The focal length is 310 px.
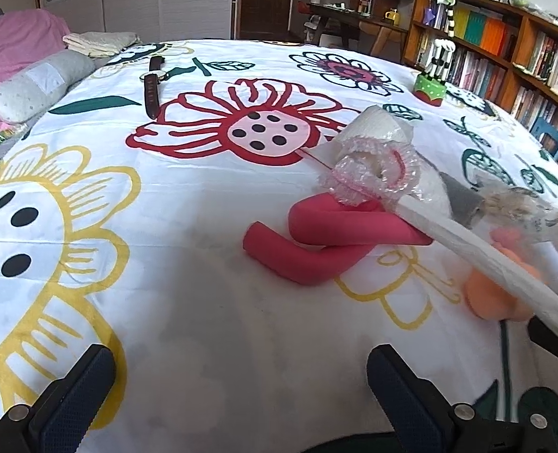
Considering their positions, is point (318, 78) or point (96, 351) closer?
point (96, 351)

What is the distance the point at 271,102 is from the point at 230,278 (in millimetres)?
187

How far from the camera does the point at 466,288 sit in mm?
150

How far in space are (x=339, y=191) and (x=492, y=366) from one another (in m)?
0.124

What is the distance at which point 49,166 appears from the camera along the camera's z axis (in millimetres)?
176

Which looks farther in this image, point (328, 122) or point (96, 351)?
point (328, 122)

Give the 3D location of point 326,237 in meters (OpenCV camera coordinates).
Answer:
(0.021, 0.005, 0.134)

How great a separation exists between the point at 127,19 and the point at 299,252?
3.703 m

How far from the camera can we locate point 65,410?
5.9 centimetres

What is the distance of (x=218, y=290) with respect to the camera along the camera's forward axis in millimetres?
130

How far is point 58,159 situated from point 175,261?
14.0cm

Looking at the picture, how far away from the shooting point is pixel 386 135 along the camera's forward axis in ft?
0.557

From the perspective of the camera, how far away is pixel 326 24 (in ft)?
7.635

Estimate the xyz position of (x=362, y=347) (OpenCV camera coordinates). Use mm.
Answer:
(37, 50, 120)

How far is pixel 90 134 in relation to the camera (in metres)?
0.207

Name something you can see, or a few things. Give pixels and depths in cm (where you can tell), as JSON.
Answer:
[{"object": "bent pink foam tube", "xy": [321, 241], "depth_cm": 13.5}, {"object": "flowered bedspread", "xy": [191, 306], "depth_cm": 12.2}, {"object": "frilly clear plastic cap", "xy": [371, 171]}]

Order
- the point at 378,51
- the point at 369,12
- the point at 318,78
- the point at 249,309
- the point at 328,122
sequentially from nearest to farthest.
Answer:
the point at 249,309, the point at 328,122, the point at 318,78, the point at 378,51, the point at 369,12

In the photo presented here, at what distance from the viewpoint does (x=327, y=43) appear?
2.446 m
